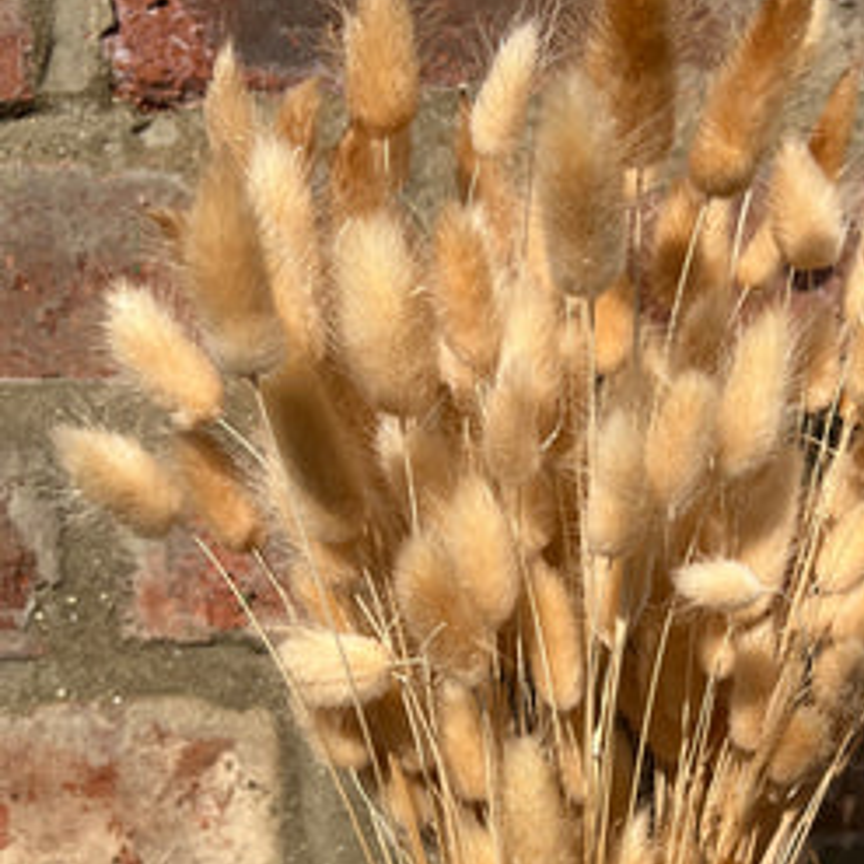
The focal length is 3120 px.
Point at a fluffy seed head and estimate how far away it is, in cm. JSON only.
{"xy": [162, 355], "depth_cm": 85.0}
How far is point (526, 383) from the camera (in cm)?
81.5
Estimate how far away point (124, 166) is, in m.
1.027
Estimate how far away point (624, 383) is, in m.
0.856
